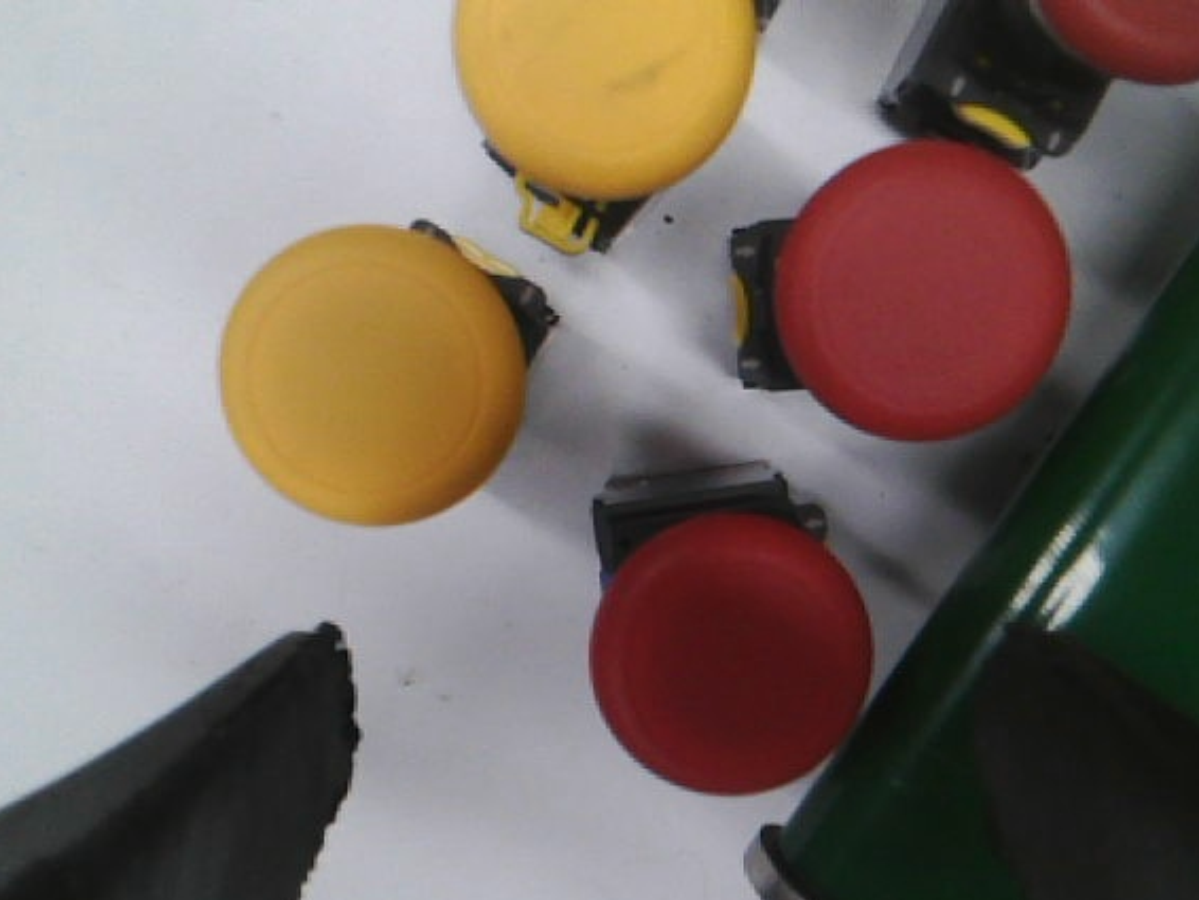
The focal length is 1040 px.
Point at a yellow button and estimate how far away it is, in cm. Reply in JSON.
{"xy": [376, 369], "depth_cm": 13.1}
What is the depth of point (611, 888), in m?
0.221
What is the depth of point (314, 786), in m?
0.107
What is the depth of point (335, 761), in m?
0.115
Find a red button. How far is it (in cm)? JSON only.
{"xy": [734, 630], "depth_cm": 13.7}
